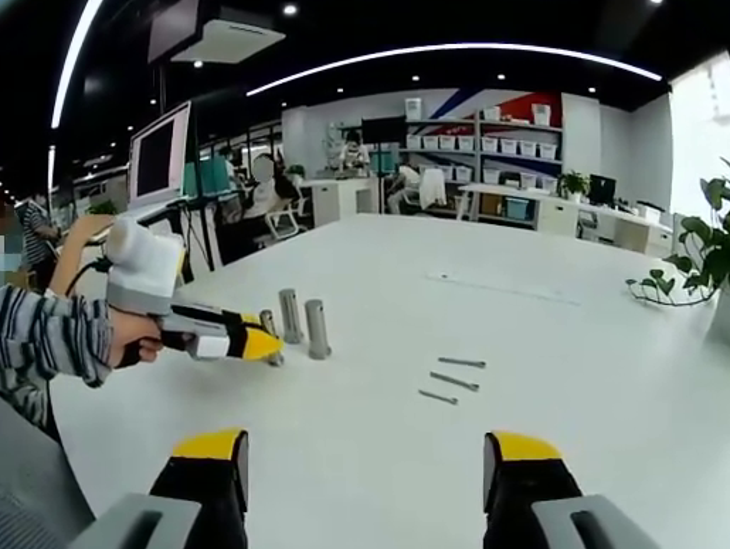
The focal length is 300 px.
Estimate the real-world distance between point (253, 538) and point (315, 544). [inches]
About 1.6 inches.
point (270, 410) further from lens than point (563, 98)
(yes/no)
no
As seen in the photo, which lies farther from the camera: point (253, 538) or point (515, 88)?
The more distant is point (515, 88).
Distance of point (177, 409) from the lens (inches)?
It's roughly 9.1 inches from the lens.
Estimate how far from the lens point (359, 494) is. [inches]
Looks like 6.4 inches.
What's the depth of point (315, 544) in this frame (inches)?
About 4.9 inches from the camera.
